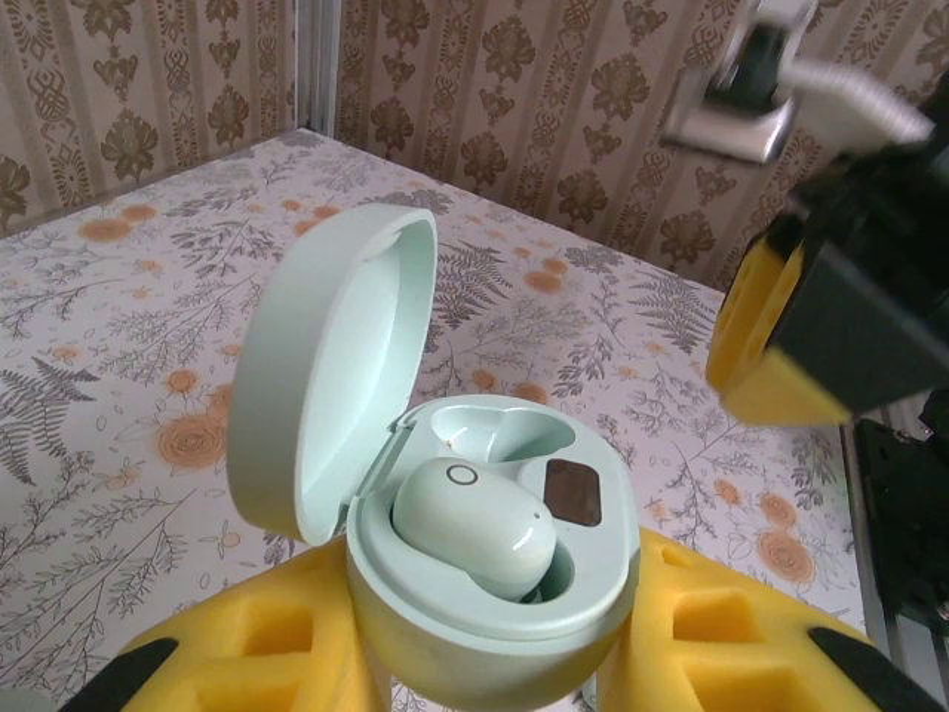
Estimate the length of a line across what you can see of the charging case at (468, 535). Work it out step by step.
Actual size ≈ 6.9 cm
Edges: (271, 281), (582, 682)
Apparent size = √((582 - 271)² + (682 - 281)²) = 507 px
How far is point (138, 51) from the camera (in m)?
0.557
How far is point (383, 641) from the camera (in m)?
0.072
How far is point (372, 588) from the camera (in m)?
0.070
